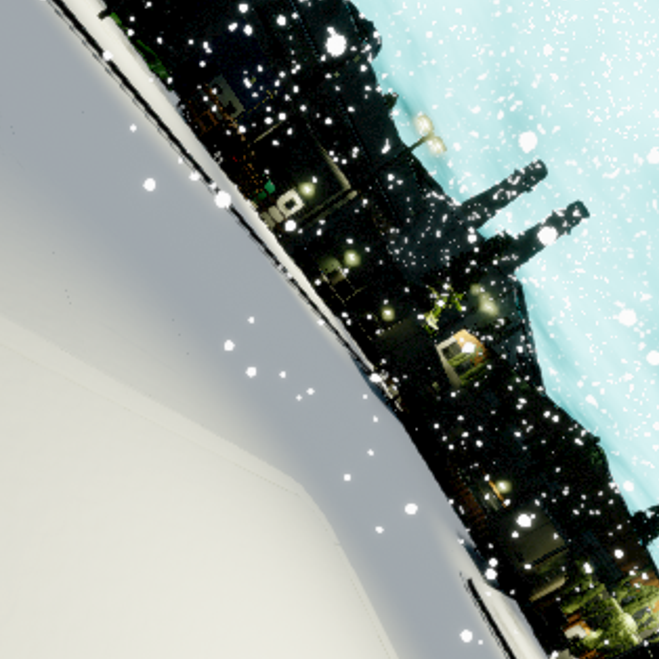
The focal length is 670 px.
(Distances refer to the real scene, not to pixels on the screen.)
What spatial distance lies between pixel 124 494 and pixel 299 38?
36553 mm

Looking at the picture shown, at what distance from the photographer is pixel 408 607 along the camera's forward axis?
13708mm

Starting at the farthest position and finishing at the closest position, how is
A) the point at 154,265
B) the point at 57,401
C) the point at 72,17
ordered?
the point at 72,17
the point at 154,265
the point at 57,401

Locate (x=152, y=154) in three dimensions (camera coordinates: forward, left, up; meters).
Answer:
(18.39, 4.93, 4.79)

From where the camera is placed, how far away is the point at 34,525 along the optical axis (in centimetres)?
409

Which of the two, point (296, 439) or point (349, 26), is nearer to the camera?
point (296, 439)

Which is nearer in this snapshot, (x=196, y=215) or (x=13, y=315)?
(x=13, y=315)

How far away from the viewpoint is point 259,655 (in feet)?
19.0

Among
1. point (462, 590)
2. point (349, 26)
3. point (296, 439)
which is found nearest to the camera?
point (296, 439)

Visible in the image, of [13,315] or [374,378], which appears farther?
[374,378]

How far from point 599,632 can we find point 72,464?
149 ft

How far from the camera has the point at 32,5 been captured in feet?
51.3

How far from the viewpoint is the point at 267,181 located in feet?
124

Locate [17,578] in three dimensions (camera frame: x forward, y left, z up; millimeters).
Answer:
(3656, 1791, -1427)

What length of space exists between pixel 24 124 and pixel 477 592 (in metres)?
21.2

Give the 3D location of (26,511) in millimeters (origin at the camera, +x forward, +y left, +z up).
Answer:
(4076, 1932, -1155)

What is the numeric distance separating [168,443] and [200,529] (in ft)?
3.32

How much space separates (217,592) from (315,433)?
10.1 metres

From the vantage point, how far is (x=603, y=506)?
45.6 meters

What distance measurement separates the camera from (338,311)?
4252 cm

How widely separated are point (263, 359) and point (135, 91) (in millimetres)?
11116

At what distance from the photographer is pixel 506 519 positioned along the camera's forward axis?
32.6m

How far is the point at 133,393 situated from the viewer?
668cm
